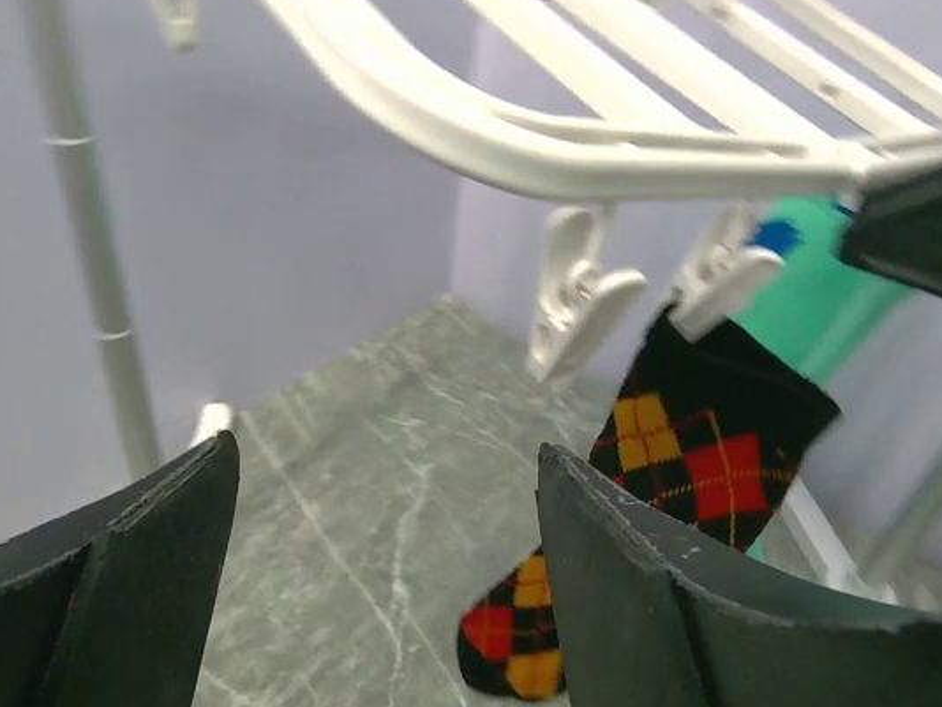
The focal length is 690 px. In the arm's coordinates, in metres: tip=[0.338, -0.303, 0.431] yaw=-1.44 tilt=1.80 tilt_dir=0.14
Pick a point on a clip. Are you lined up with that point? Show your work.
Clip: pixel (583, 307)
Where the gripper would land if lowered vertically: below the picture
Offset right in the picture ≈ 0.050 m
Offset up in the picture ≈ 0.054 m
Picture right, in the arm's axes = (cos(yaw), sin(yaw)) = (cos(-1.44), sin(-1.44)) = (0.130, -0.991)
Picture up, in the arm's axes = (-sin(yaw), cos(yaw)) = (0.991, 0.130)
Move = offset right · picture right + offset up · picture up = 0.050 · (0.130, -0.991) + 0.054 · (0.991, 0.130) = (0.060, -0.043) m
Target = tip + move = (0.338, -0.303) + (0.060, -0.043) = (0.398, -0.346) m
Distance to move = √(0.060² + (-0.043)²) = 0.074 m
Lined up (within 0.02 m)? 0.074 ≥ 0.02, so no
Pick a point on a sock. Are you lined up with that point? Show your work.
Sock: pixel (702, 459)
Where the gripper would land if lowered vertically: below the picture
Offset right in the picture ≈ 0.116 m
Offset up in the picture ≈ 0.077 m
Picture right, in the arm's axes = (cos(yaw), sin(yaw)) = (cos(-1.44), sin(-1.44)) = (0.130, -0.991)
Picture up, in the arm's axes = (-sin(yaw), cos(yaw)) = (0.991, 0.130)
Move = offset right · picture right + offset up · picture up = 0.116 · (0.130, -0.991) + 0.077 · (0.991, 0.130) = (0.091, -0.105) m
Target = tip + move = (0.338, -0.303) + (0.091, -0.105) = (0.429, -0.408) m
Distance to move = √(0.091² + (-0.105)²) = 0.139 m
Lined up (within 0.02 m)? 0.139 ≥ 0.02, so no
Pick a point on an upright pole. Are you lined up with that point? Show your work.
Upright pole: pixel (78, 194)
Where the gripper would land if lowered vertically: below the picture
Offset right in the picture ≈ -0.174 m
Offset up in the picture ≈ 0.241 m
Picture right, in the arm's axes = (cos(yaw), sin(yaw)) = (cos(-1.44), sin(-1.44)) = (0.130, -0.991)
Picture up, in the arm's axes = (-sin(yaw), cos(yaw)) = (0.991, 0.130)
Move = offset right · picture right + offset up · picture up = -0.174 · (0.130, -0.991) + 0.241 · (0.991, 0.130) = (0.216, 0.204) m
Target = tip + move = (0.338, -0.303) + (0.216, 0.204) = (0.554, -0.099) m
Distance to move = √(0.216² + 0.204²) = 0.297 m
Lined up (within 0.02 m)? 0.297 ≥ 0.02, so no
